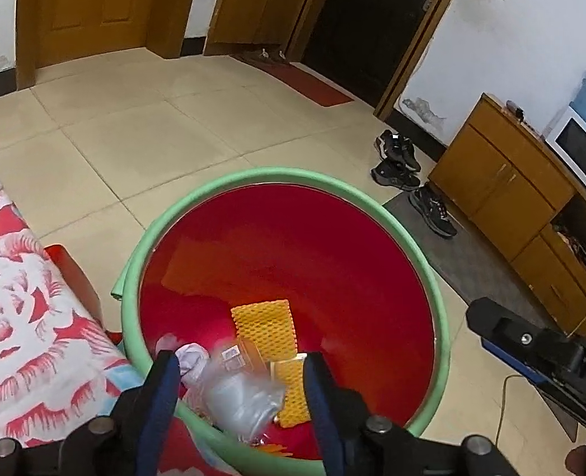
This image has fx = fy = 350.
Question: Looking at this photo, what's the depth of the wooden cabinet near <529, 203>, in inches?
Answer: The wooden cabinet near <529, 203> sits about 50.7 inches away.

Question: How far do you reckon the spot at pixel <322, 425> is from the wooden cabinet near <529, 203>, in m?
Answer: About 1.626 meters.

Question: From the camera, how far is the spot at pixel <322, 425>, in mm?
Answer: I'd say 88 millimeters.

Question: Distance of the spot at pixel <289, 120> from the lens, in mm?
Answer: Estimated at 1630 millimeters.

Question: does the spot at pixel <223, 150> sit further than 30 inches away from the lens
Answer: Yes.

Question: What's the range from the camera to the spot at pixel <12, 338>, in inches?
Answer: Around 4.4 inches.

